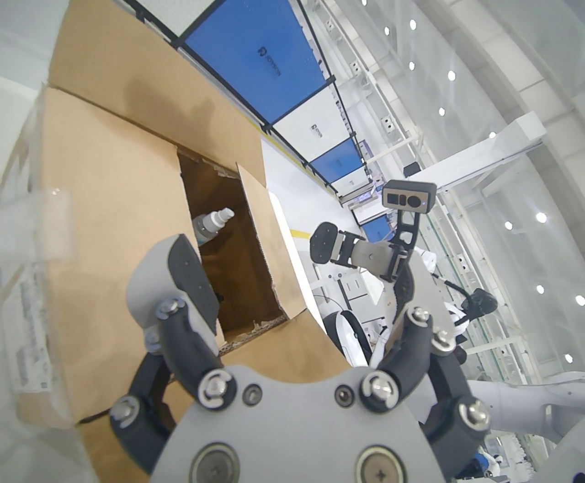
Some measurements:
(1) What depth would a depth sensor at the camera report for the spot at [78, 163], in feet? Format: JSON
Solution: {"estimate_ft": 0.5}
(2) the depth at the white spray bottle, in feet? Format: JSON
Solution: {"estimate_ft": 1.0}
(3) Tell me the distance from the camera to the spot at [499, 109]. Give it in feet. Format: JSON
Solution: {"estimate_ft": 12.4}
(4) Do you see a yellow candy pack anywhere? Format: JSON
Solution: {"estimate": false}
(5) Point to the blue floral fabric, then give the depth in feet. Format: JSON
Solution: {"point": null, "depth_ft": null}
